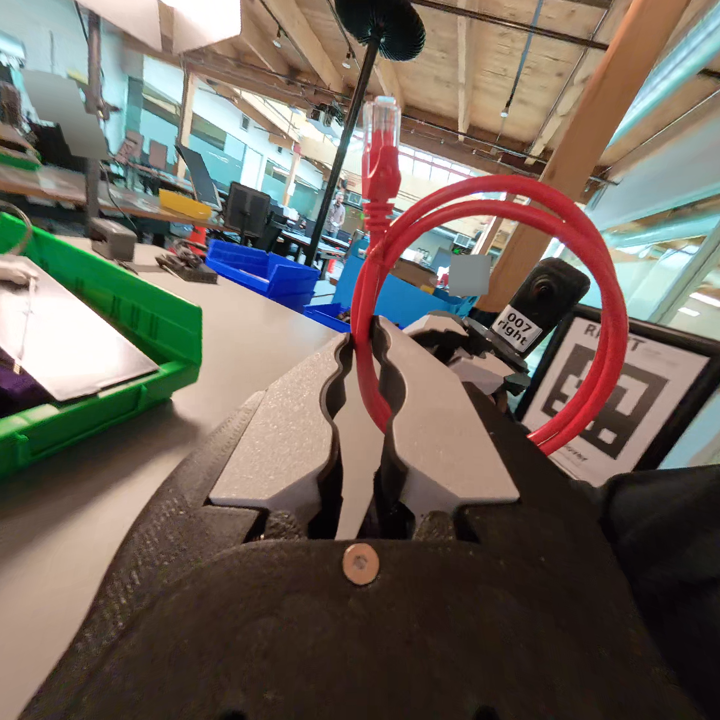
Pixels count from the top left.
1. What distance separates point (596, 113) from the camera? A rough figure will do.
131 cm
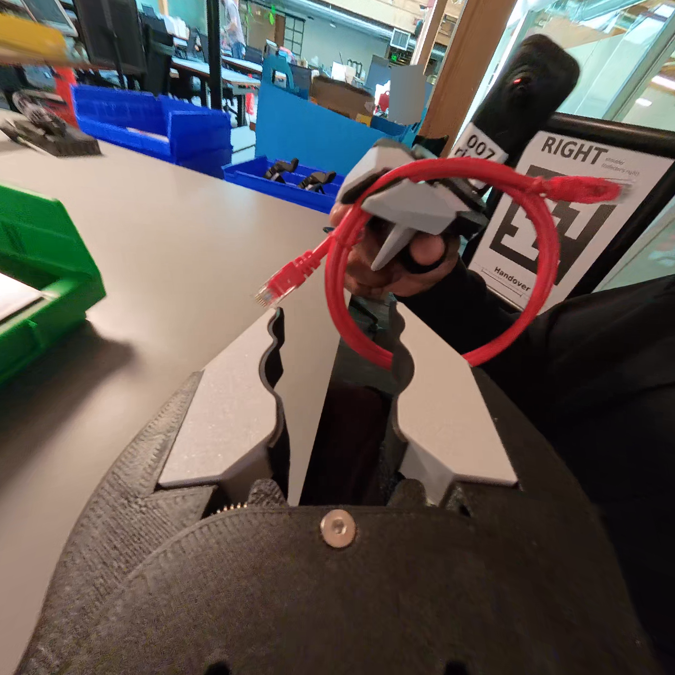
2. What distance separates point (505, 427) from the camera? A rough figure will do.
7 cm
